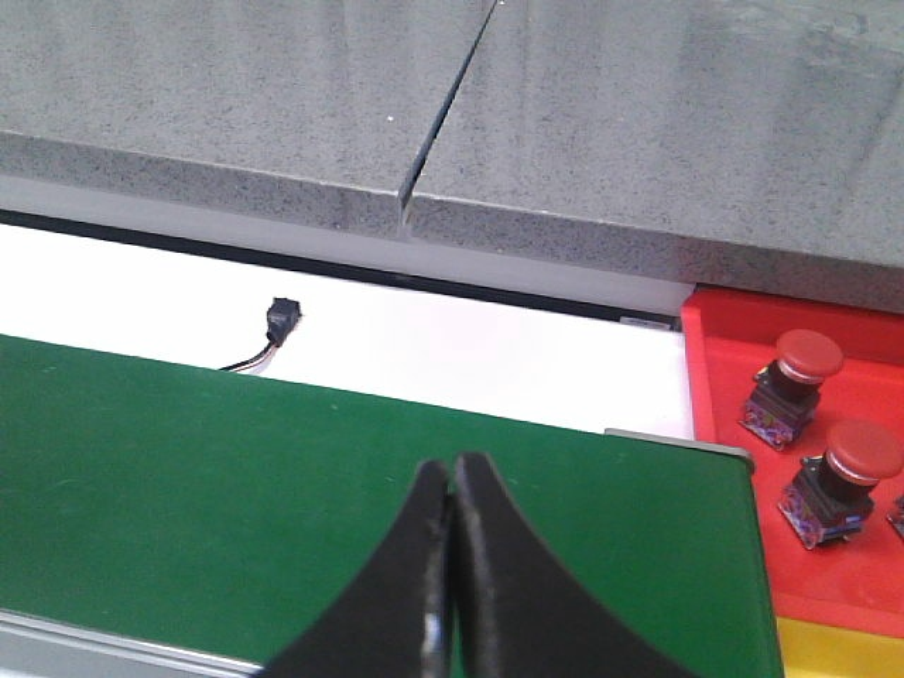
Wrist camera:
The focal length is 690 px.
Prompt: Which way along the image's horizontal axis does the small black plug need to go to meet the red tray at pixel (839, 585)? Reply with left or right.
Options: right | left
Response: right

Prompt: Left or right: in which direction does the red button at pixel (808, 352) need to move to be horizontally centred, with the camera kept still?
Options: right | left
Response: left

Prompt: In image coordinates, must the red button move up or down to reach the red tray at pixel (839, 585)?
Options: up | down
Response: down

Prompt: which way does the small black plug move in the image to get to the red tray at pixel (839, 585), up or down?
Options: up | down
Response: down

